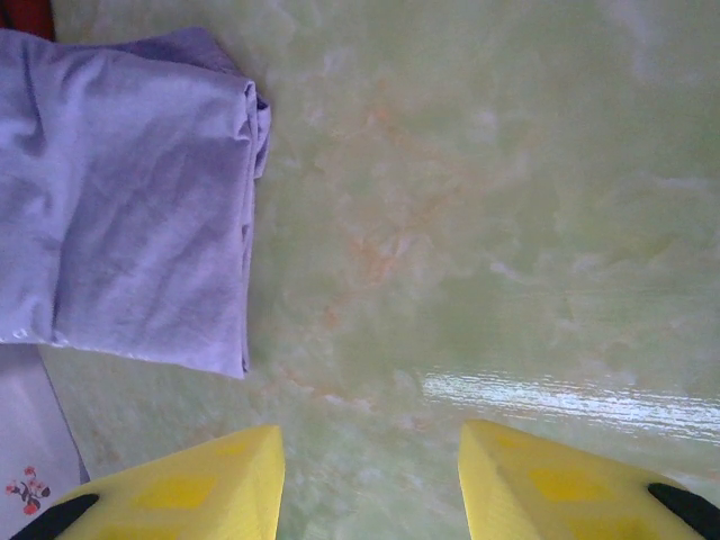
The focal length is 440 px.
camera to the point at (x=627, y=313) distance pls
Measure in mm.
around 168 millimeters
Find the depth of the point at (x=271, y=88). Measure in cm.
around 23.3 centimeters
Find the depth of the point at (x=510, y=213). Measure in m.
around 0.182 meters
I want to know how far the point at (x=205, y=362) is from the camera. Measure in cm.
around 29.4 centimeters
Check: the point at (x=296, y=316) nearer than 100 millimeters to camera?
no
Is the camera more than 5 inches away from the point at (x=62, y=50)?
yes
